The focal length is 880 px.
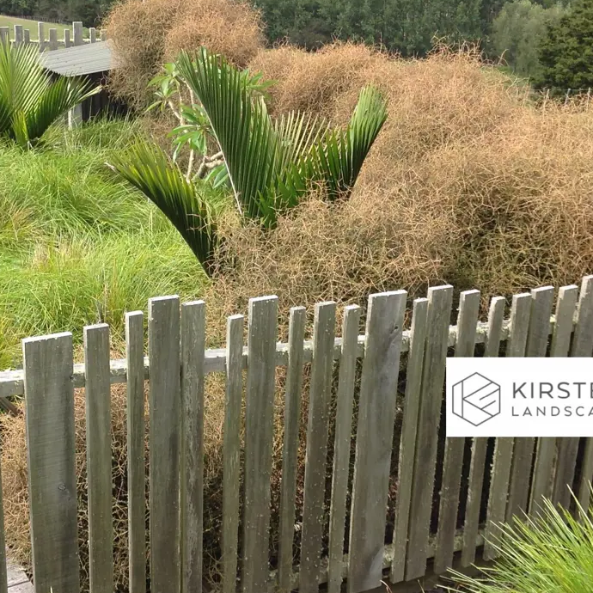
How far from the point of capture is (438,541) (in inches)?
136

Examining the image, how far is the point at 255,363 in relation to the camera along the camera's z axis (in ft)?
9.22

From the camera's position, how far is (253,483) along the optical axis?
296 cm

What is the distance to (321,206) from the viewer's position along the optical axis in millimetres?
3576

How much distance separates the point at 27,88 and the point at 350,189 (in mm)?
5819

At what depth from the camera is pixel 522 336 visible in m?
3.29

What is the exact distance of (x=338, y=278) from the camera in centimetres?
342

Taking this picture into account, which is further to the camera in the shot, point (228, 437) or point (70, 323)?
point (70, 323)

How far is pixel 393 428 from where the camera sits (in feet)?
10.7

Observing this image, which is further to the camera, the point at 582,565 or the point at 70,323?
the point at 70,323

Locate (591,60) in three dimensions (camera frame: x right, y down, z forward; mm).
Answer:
(13975, -11158, 42695)

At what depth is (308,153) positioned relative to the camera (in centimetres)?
430

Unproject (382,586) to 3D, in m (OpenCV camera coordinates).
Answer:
(0.35, 1.16, 3.51)

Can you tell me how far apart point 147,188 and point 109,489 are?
1.83m

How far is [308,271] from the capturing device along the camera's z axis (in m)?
3.46

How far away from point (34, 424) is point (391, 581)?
1.67 m

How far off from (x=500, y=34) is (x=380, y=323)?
57475mm

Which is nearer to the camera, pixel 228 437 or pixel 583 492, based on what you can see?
pixel 228 437

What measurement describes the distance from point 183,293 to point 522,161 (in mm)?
2128

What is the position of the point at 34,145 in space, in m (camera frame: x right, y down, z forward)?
(-2.63, -1.51, 8.85)

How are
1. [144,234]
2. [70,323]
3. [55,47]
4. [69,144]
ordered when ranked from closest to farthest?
[70,323] < [144,234] < [69,144] < [55,47]

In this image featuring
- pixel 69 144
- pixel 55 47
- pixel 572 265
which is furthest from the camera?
pixel 55 47

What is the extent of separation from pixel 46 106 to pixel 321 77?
2775 mm
